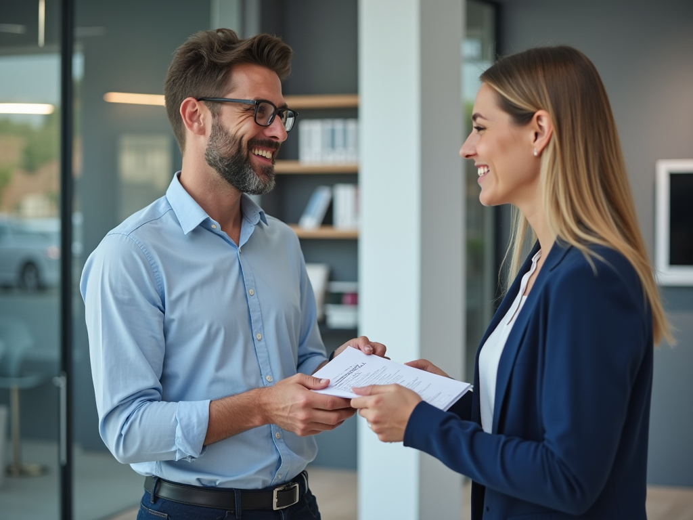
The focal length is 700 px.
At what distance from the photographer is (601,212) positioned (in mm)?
1308

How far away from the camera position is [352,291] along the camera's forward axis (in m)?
5.01

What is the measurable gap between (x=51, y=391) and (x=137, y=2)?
2233 millimetres

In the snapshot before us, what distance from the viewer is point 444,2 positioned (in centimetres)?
309

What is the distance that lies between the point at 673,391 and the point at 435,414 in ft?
13.6

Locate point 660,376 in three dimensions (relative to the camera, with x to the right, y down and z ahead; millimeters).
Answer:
(2161, 804, 4832)

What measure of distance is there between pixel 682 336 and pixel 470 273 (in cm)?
151

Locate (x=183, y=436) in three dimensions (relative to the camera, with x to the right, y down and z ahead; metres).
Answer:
(-0.35, 0.38, 1.50)

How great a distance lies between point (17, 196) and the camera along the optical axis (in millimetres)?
3420

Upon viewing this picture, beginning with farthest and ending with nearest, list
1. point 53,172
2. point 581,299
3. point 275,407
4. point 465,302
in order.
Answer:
point 465,302
point 53,172
point 275,407
point 581,299

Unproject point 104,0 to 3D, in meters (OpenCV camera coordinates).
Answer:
(-1.33, -1.43, 3.86)

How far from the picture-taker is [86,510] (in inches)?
154

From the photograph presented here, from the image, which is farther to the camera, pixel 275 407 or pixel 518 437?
pixel 275 407

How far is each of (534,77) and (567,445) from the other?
0.70 m

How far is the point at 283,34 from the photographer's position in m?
5.22

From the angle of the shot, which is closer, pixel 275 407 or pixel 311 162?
pixel 275 407

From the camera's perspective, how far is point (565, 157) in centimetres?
133

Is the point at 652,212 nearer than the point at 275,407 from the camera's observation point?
No

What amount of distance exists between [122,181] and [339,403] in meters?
2.94

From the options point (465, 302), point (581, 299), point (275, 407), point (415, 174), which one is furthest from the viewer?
point (465, 302)

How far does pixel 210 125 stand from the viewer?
1.80m

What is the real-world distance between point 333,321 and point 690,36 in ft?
10.3

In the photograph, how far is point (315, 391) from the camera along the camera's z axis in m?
1.51
